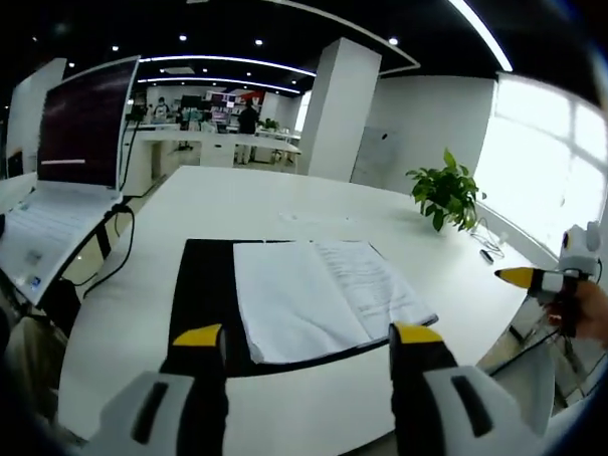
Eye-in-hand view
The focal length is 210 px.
Question: Please report the distance between the lens and the surface at <330, 186>.
Answer: About 111 cm.

Question: Check: the surface at <387, 118> nearer than 600 cm to camera? Answer yes or no.
Answer: Yes.

Question: Give me the range from the camera to the surface at <460, 112>.
Answer: About 191 cm.

Question: Give me the direct distance from the surface at <460, 112> to the surface at <330, 186>.
Answer: About 246 cm.

Question: Next, the distance between the surface at <160, 112> and the surface at <408, 152>.
Answer: About 595 cm.

Question: Assess if the surface at <151, 309> is at a larger distance from the camera than the surface at <408, 152>. Answer yes or no.
Answer: No.

Question: Estimate the distance from the camera to the surface at <160, 112>.
Answer: About 409 cm.

